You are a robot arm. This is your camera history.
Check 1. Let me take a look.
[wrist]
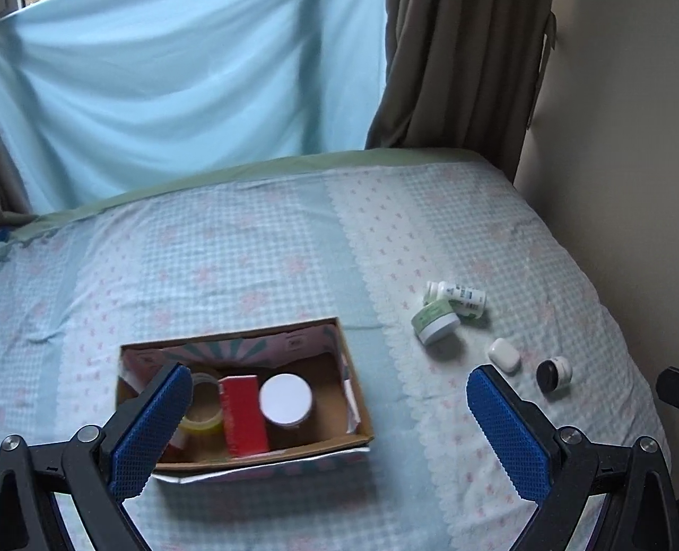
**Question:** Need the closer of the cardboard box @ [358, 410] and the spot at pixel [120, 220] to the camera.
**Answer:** The cardboard box @ [358, 410].

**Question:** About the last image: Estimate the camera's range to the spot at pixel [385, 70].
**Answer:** Approx. 29.8 in.

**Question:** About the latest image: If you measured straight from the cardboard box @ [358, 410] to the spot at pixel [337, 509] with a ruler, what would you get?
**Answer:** Approx. 5.9 in.

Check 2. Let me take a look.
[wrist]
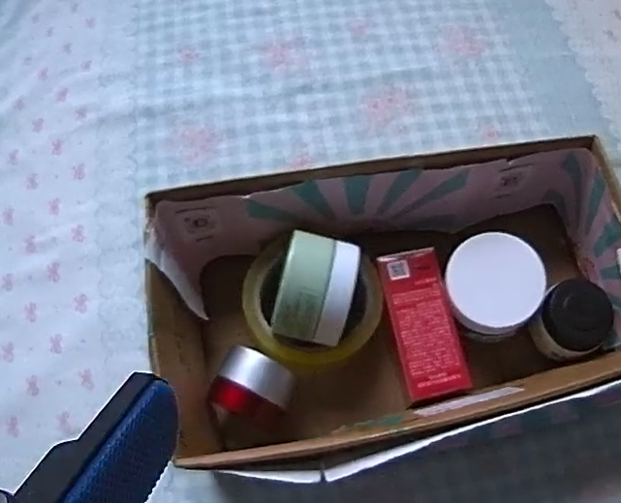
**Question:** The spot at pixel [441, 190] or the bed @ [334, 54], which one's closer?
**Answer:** The spot at pixel [441, 190].

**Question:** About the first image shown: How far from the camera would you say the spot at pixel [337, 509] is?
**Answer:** Approx. 13.5 in.

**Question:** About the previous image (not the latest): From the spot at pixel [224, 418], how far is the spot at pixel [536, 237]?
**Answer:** Approx. 28.5 in.

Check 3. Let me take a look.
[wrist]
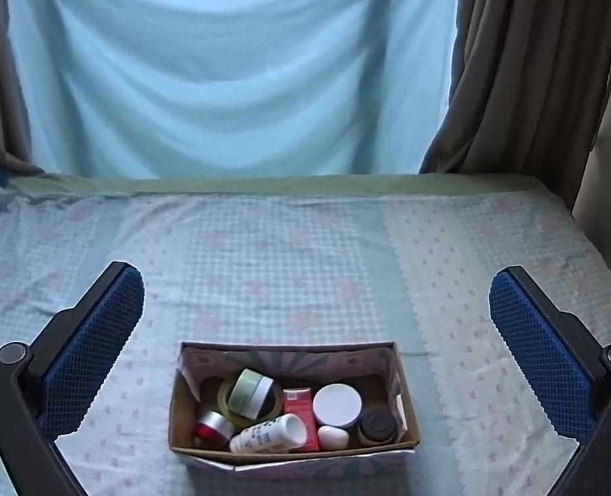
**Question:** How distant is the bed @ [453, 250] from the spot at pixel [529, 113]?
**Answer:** Approx. 17.8 in.

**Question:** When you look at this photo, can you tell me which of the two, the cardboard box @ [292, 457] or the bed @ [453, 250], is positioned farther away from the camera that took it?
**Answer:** The bed.

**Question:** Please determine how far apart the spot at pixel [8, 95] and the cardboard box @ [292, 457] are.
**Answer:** Approx. 44.5 in.

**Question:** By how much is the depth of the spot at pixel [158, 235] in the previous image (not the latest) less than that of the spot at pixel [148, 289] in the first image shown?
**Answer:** 6.9 in.

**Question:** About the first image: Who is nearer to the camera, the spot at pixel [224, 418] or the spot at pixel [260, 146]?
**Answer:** The spot at pixel [224, 418].

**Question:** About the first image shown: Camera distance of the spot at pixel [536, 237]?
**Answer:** Approx. 25.9 in.

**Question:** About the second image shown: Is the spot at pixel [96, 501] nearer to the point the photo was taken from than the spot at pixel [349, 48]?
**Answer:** Yes.

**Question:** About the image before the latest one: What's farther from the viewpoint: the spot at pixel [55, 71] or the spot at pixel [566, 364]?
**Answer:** The spot at pixel [55, 71].

